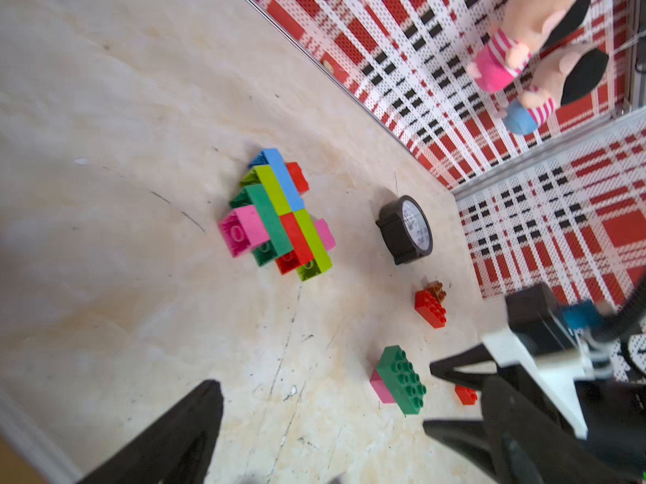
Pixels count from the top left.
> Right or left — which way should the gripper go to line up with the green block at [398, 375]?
Right.
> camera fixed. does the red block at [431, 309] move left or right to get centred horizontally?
Left.
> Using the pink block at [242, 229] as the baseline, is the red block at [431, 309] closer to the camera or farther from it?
Farther.
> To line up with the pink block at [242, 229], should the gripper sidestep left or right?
Left.
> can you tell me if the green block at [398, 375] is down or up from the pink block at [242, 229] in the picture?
Down.
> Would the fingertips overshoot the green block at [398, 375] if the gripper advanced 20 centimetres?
Yes.
